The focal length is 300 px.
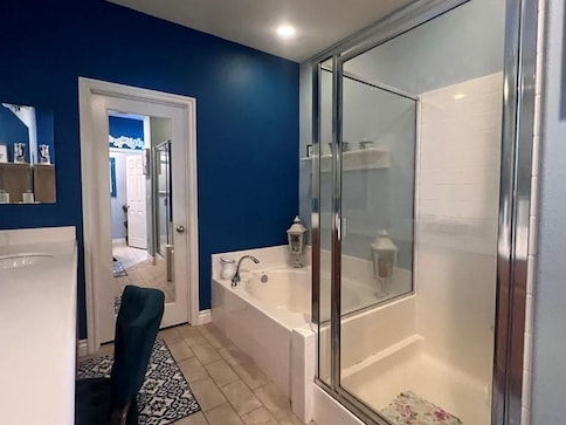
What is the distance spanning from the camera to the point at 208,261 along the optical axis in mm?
2929

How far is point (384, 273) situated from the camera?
7.87 feet

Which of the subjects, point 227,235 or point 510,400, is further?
point 227,235

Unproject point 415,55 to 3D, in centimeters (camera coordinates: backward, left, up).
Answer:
(-219, -101, 118)

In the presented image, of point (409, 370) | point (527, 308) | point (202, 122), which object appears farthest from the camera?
point (202, 122)

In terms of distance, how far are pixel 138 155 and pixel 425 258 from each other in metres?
3.18

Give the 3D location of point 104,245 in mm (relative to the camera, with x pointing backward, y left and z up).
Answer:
(-2509, 1383, -253)

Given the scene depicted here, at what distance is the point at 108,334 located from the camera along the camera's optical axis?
8.45 feet

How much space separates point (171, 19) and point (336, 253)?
2.31 metres

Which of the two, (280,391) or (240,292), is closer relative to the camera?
(280,391)

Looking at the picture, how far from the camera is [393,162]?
240 cm

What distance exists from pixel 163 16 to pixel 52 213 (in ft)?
5.68

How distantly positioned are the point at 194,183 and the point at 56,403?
7.52ft

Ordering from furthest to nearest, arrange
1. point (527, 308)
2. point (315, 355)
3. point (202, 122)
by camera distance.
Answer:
point (202, 122)
point (315, 355)
point (527, 308)

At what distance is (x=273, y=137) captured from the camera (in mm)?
3174

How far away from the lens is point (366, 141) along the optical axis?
7.67 feet

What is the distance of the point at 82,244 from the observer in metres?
2.38

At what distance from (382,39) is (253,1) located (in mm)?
1177

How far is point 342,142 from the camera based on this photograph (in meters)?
1.85

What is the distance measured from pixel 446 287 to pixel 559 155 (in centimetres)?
156

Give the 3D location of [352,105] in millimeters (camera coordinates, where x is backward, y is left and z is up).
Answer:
(-2032, -486, 731)

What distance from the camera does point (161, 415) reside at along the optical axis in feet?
5.98

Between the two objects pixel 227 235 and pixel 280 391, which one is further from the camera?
pixel 227 235
